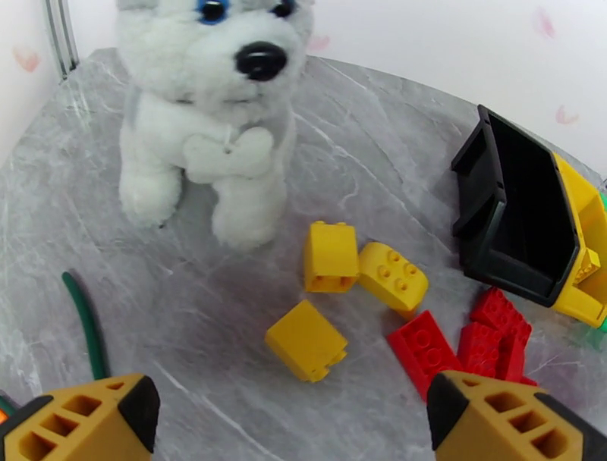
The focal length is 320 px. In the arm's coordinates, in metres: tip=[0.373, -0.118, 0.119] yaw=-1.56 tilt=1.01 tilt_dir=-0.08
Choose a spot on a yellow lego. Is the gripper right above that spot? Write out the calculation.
Yellow lego: pixel (304, 340)
Going straight down, the gripper lands at: (269, 399)
Error right in the picture: about 0.016 m
Error up in the picture: about 0.035 m
Picture right, in the arm's axes = (cos(yaw), sin(yaw)) = (cos(-1.56), sin(-1.56)) = (0.011, -1.000)
Picture up, in the arm's axes = (-sin(yaw), cos(yaw)) = (1.000, 0.011)
Move = error right * picture right + error up * picture up = 0.016 * (0.011, -1.000) + 0.035 * (1.000, 0.011) = (0.035, -0.016) m
Goal = tip + move = (0.373, -0.118) + (0.035, -0.016) = (0.408, -0.134) m
Length of the move = sqrt(0.035^2 + (-0.016)^2) = 0.038 m
Lined up (within 0.02 m)? 0.038 >= 0.02, so no
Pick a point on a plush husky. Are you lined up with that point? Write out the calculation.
Plush husky: pixel (213, 66)
Going straight down, the gripper lands at: (269, 399)
Error right in the picture: about -0.041 m
Error up in the picture: about 0.110 m
Picture right, in the arm's axes = (cos(yaw), sin(yaw)) = (cos(-1.56), sin(-1.56)) = (0.011, -1.000)
Picture up, in the arm's axes = (-sin(yaw), cos(yaw)) = (1.000, 0.011)
Move = error right * picture right + error up * picture up = -0.041 * (0.011, -1.000) + 0.110 * (1.000, 0.011) = (0.110, 0.042) m
Goal = tip + move = (0.373, -0.118) + (0.110, 0.042) = (0.483, -0.076) m
Length of the move = sqrt(0.110^2 + 0.042^2) = 0.118 m
Lined up (within 0.02 m)? 0.118 >= 0.02, so no
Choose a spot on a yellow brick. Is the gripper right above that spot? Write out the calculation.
Yellow brick: pixel (329, 252)
Going straight down, the gripper lands at: (269, 399)
Error right in the picture: about 0.034 m
Error up in the picture: about 0.095 m
Picture right, in the arm's axes = (cos(yaw), sin(yaw)) = (cos(-1.56), sin(-1.56)) = (0.011, -1.000)
Picture up, in the arm's axes = (-sin(yaw), cos(yaw)) = (1.000, 0.011)
Move = error right * picture right + error up * picture up = 0.034 * (0.011, -1.000) + 0.095 * (1.000, 0.011) = (0.095, -0.033) m
Goal = tip + move = (0.373, -0.118) + (0.095, -0.033) = (0.468, -0.151) m
Length of the move = sqrt(0.095^2 + (-0.033)^2) = 0.101 m
Lined up (within 0.02 m)? 0.101 >= 0.02, so no
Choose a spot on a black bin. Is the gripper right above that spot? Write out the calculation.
Black bin: pixel (515, 231)
Going straight down, the gripper lands at: (269, 399)
Error right in the picture: about 0.268 m
Error up in the picture: about 0.148 m
Picture right, in the arm's axes = (cos(yaw), sin(yaw)) = (cos(-1.56), sin(-1.56)) = (0.011, -1.000)
Picture up, in the arm's axes = (-sin(yaw), cos(yaw)) = (1.000, 0.011)
Move = error right * picture right + error up * picture up = 0.268 * (0.011, -1.000) + 0.148 * (1.000, 0.011) = (0.151, -0.266) m
Goal = tip + move = (0.373, -0.118) + (0.151, -0.266) = (0.524, -0.384) m
Length of the move = sqrt(0.151^2 + (-0.266)^2) = 0.306 m
Lined up (within 0.02 m)? 0.306 >= 0.02, so no
